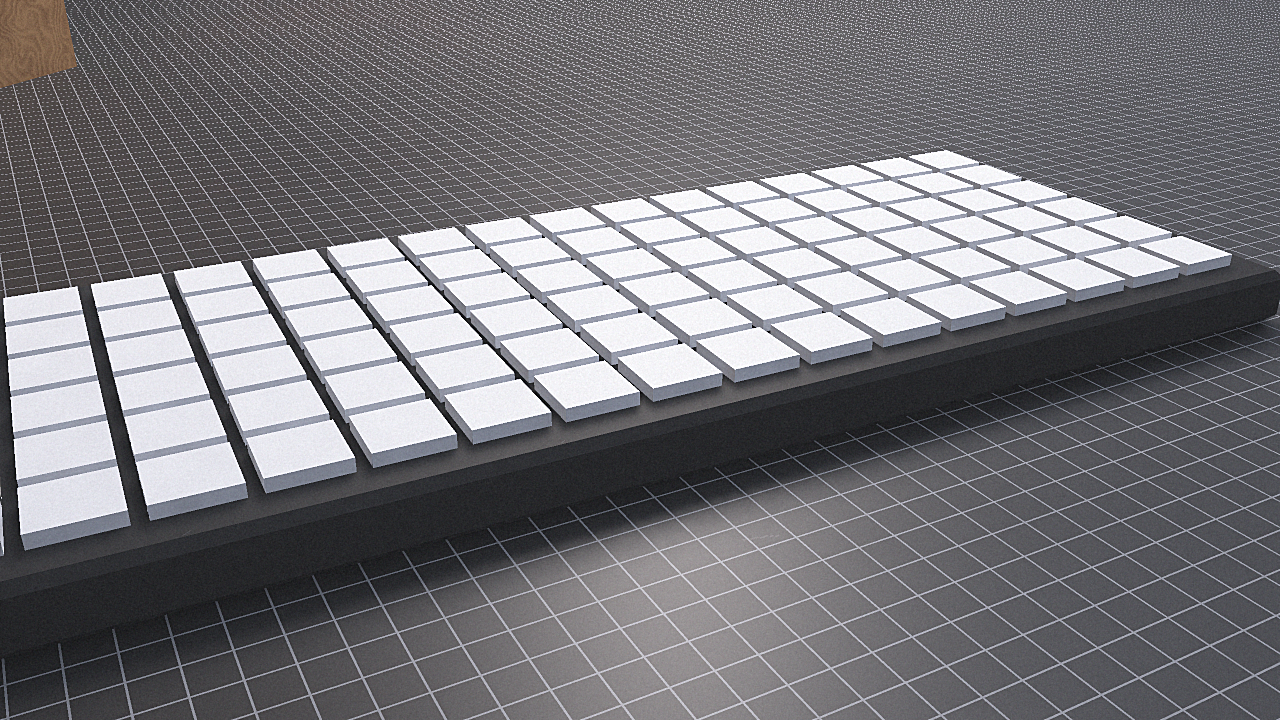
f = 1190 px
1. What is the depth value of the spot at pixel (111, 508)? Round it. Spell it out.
Twenty centimetres
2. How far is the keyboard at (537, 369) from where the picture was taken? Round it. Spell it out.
Twenty-five centimetres
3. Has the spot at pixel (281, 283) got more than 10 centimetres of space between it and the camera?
Yes
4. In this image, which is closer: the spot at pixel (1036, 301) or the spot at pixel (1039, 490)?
The spot at pixel (1039, 490)
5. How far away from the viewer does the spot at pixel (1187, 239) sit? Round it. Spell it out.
Thirty-two centimetres
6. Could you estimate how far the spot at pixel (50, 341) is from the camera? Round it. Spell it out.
Twenty-six centimetres
